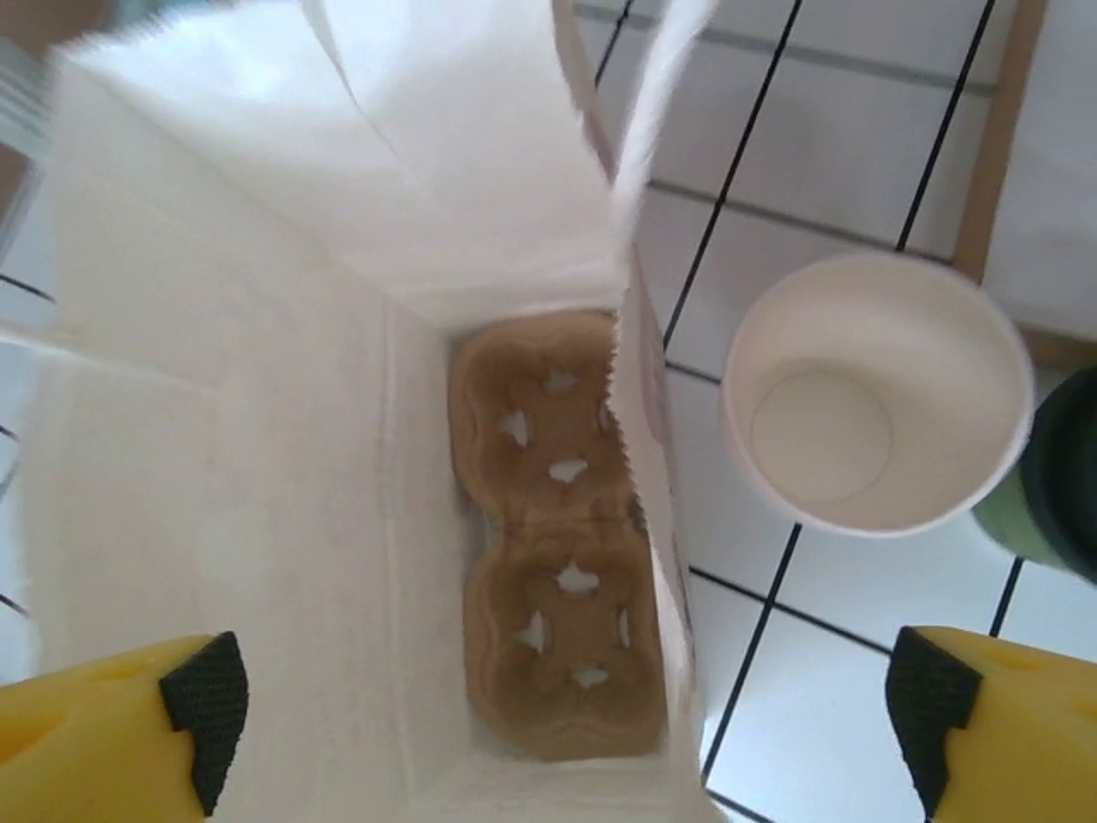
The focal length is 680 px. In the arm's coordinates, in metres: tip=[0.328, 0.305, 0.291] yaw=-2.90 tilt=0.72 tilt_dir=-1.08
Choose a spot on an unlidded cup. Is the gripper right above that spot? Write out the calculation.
Unlidded cup: at (866, 395)
Where the gripper would land: (676, 598)
Error right in the picture ~ 0.094 m
Error up in the picture ~ 0.088 m
Picture right, in the arm's axes = (cos(yaw), sin(yaw)) = (cos(-2.90), sin(-2.90)) = (-0.971, -0.239)
Picture up, in the arm's axes = (-sin(yaw), cos(yaw)) = (0.239, -0.971)
Move = error right * picture right + error up * picture up = 0.094 * (-0.971, -0.239) + 0.088 * (0.239, -0.971) = (-0.070, -0.108) m
New position = tip + move = (0.328, 0.305) + (-0.070, -0.108) = (0.258, 0.197) m
Length of the move = sqrt((-0.070)**2 + (-0.108)**2) = 0.129 m
Lined up (within 0.02 m)? 0.129 >= 0.02, so no
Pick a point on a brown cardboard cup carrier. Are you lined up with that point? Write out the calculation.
Brown cardboard cup carrier: at (557, 568)
Where the gripper would land: (676, 598)
Error right in the picture ~ -0.060 m
Error up in the picture ~ 0.017 m
Picture right, in the arm's axes = (cos(yaw), sin(yaw)) = (cos(-2.90), sin(-2.90)) = (-0.971, -0.239)
Picture up, in the arm's axes = (-sin(yaw), cos(yaw)) = (0.239, -0.971)
Move = error right * picture right + error up * picture up = -0.060 * (-0.971, -0.239) + 0.017 * (0.239, -0.971) = (0.062, -0.002) m
New position = tip + move = (0.328, 0.305) + (0.062, -0.002) = (0.390, 0.303) m
Length of the move = sqrt(0.062**2 + (-0.002)**2) = 0.062 m
Lined up (within 0.02 m)? 0.062 >= 0.02, so no
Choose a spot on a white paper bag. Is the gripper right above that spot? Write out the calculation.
White paper bag: at (257, 429)
Where the gripper would land: (676, 598)
Error right in the picture ~ -0.122 m
Error up in the picture ~ 0.061 m
Picture right, in the arm's axes = (cos(yaw), sin(yaw)) = (cos(-2.90), sin(-2.90)) = (-0.971, -0.239)
Picture up, in the arm's axes = (-sin(yaw), cos(yaw)) = (0.239, -0.971)
Move = error right * picture right + error up * picture up = -0.122 * (-0.971, -0.239) + 0.061 * (0.239, -0.971) = (0.133, -0.030) m
New position = tip + move = (0.328, 0.305) + (0.133, -0.030) = (0.461, 0.275) m
Length of the move = sqrt(0.133**2 + (-0.030)**2) = 0.136 m
Lined up (within 0.02 m)? 0.136 >= 0.02, so no
